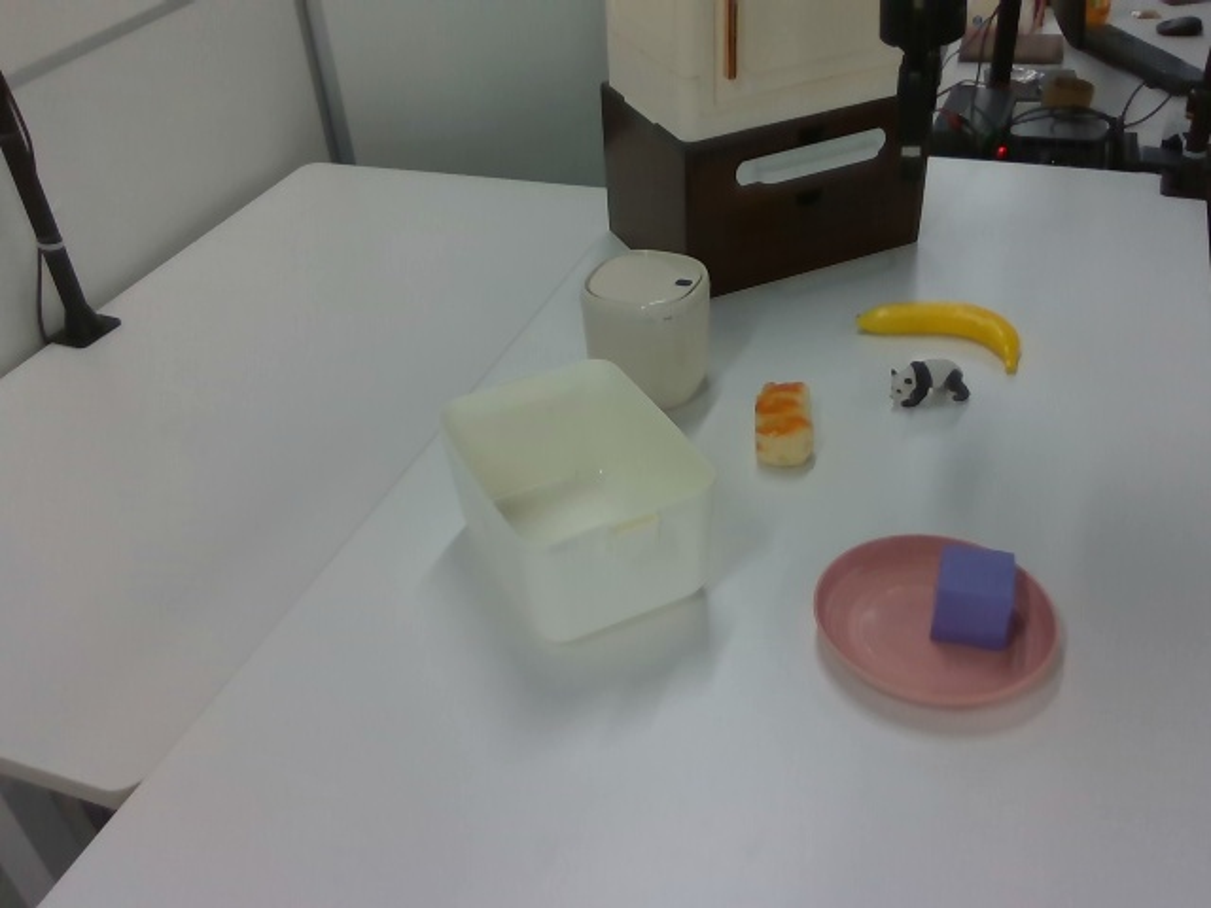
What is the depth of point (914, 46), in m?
1.001
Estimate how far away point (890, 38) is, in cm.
101.2
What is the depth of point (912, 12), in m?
0.985
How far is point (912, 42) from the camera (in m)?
1.000
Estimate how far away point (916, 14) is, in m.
0.985
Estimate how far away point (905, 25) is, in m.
0.994
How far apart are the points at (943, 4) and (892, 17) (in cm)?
4.4
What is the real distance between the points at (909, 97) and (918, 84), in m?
0.013
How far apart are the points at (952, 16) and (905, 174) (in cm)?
14.0
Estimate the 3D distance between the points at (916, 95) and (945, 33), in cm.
5.8
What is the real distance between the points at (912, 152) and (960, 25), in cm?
11.2
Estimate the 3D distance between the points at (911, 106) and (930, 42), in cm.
5.6
